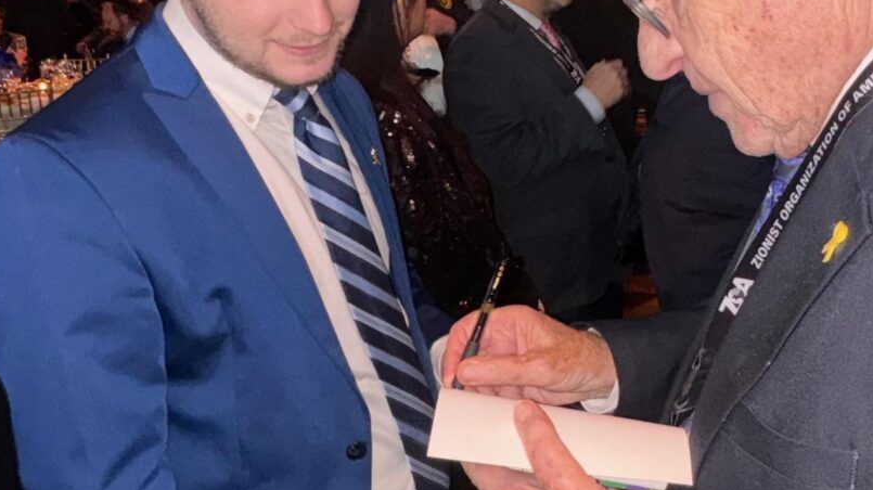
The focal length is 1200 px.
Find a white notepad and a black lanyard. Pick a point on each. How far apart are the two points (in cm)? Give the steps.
White notepad: pixel (579, 434), depth ≈ 89.6 cm
Black lanyard: pixel (830, 136), depth ≈ 78.1 cm
Difference in the image plane ≈ 26.8 cm
Depth difference = 89.6 - 78.1 = 11.5 cm
Straight-line distance = √(difference in the image plane² + depth difference²) = √(26.8² + 11.5²) = 29.2 cm
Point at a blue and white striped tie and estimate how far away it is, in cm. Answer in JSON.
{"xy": [366, 287], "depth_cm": 116.1}
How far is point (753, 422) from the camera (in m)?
0.760
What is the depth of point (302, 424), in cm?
103.4
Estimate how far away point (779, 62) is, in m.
0.782
